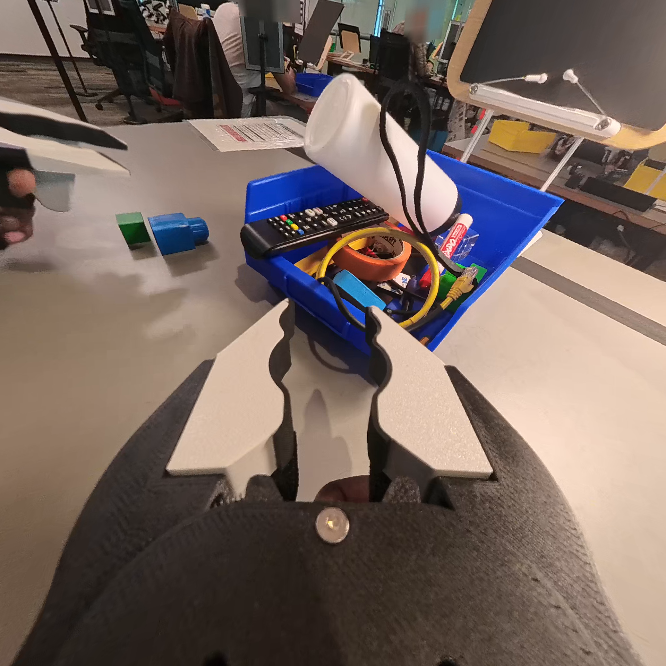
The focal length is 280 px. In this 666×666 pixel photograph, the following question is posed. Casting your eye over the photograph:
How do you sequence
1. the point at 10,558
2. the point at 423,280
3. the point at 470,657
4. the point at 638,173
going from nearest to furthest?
1. the point at 470,657
2. the point at 10,558
3. the point at 423,280
4. the point at 638,173

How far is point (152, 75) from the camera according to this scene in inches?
107.65

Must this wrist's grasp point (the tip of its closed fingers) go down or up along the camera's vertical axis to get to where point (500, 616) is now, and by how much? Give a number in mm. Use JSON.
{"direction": "down", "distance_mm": 57}

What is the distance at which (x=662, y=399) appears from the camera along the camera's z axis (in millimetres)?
274

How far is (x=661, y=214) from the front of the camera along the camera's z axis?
1166 mm

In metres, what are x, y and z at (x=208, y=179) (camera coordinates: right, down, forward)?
(-0.210, -0.258, 0.471)

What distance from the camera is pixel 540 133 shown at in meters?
1.541

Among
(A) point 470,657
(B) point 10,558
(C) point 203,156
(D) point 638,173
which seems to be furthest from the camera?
(D) point 638,173

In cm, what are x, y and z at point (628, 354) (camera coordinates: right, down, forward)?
(33.1, 2.4, 31.2)

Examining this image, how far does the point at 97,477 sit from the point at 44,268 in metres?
0.245

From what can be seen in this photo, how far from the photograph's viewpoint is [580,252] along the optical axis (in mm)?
467

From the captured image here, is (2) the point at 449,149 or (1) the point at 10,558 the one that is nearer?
(1) the point at 10,558

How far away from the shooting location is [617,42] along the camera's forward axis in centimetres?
33.9

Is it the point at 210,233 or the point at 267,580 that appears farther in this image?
the point at 210,233

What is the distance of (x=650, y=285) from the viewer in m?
0.424

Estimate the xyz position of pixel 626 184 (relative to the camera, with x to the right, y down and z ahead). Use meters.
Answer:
(1.346, -0.680, 1.282)

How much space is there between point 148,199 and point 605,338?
62.4cm

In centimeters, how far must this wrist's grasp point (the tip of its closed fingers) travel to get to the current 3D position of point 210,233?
29.1

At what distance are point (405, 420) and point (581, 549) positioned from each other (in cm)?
3.9

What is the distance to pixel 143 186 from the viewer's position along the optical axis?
427mm

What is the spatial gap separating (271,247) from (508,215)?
309mm

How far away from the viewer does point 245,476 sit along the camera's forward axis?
64 millimetres

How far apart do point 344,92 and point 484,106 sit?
35.2 cm

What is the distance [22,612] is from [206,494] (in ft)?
0.580

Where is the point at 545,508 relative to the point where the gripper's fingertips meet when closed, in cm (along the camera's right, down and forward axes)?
(4.5, 5.2, -9.5)

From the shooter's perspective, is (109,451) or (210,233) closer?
(109,451)

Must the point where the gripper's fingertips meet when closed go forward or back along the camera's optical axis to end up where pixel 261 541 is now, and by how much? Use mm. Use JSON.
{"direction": "back", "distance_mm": 104}
